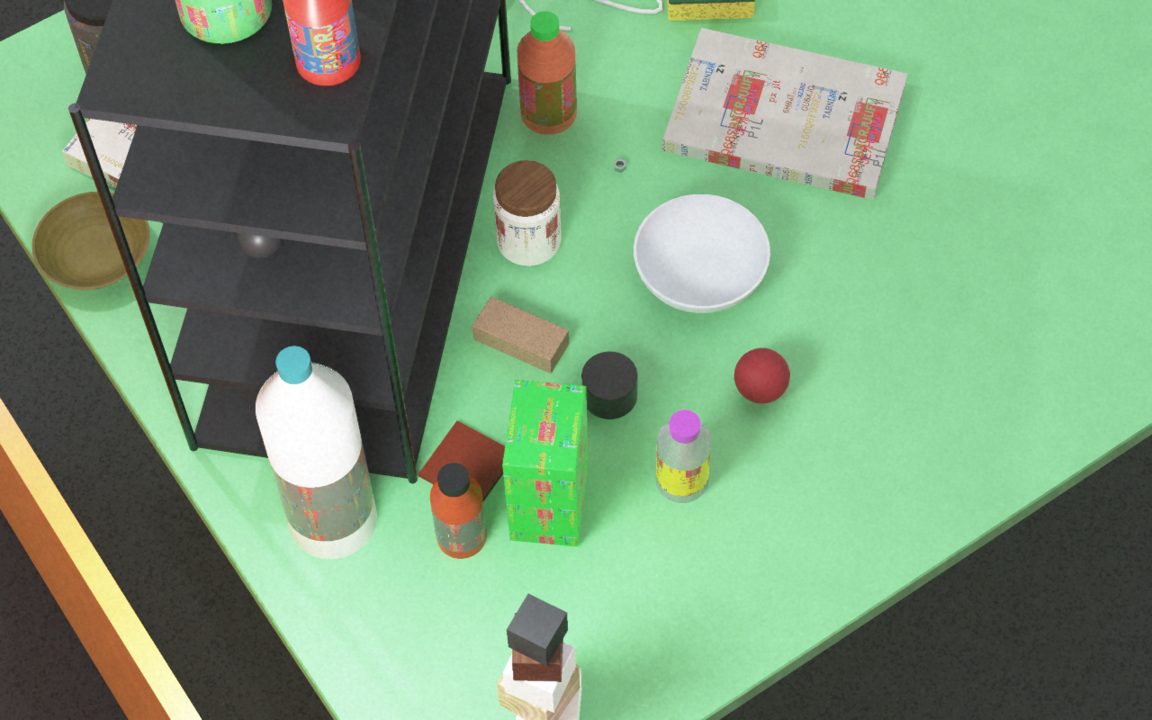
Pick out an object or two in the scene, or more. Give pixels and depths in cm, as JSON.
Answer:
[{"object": "box", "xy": [546, 463], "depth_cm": 203.4}]

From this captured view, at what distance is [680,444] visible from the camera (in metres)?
2.109

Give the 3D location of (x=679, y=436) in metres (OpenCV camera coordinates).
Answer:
(0.098, 0.073, 2.098)

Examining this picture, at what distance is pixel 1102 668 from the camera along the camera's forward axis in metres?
2.976

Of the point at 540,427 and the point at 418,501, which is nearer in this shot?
the point at 540,427

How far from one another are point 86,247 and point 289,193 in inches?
22.12

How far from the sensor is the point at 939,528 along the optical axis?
2.172 meters

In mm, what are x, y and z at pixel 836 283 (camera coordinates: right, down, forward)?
(275, -80, 2318)

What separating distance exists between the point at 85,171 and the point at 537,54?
1.685ft

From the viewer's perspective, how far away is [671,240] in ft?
7.671

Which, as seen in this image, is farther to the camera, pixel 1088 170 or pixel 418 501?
pixel 1088 170

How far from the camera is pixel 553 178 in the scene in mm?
2263

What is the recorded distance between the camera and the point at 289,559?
2167mm

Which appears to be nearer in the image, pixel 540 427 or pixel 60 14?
pixel 540 427

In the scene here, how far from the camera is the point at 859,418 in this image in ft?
7.338

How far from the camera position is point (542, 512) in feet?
6.924

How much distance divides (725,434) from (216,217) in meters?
0.621

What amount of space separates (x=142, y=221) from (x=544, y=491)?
57.9 centimetres
